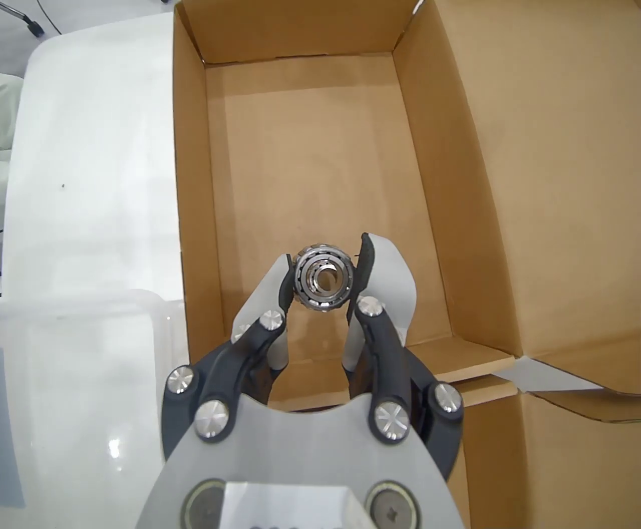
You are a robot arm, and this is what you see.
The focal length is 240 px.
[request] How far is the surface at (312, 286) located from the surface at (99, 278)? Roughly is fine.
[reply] 8 inches.
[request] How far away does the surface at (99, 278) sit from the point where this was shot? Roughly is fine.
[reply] 8 inches.
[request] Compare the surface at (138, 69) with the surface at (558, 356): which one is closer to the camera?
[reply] The surface at (558, 356).
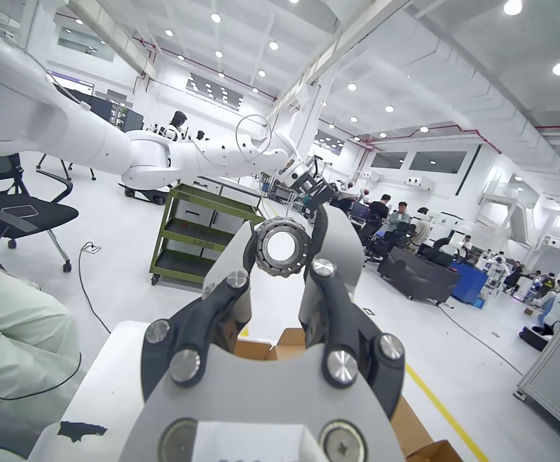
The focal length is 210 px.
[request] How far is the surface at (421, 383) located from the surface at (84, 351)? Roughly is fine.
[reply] 87 inches.
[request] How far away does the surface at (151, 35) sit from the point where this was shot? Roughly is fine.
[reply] 202 inches.
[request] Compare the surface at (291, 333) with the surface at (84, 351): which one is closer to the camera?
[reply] The surface at (291, 333).
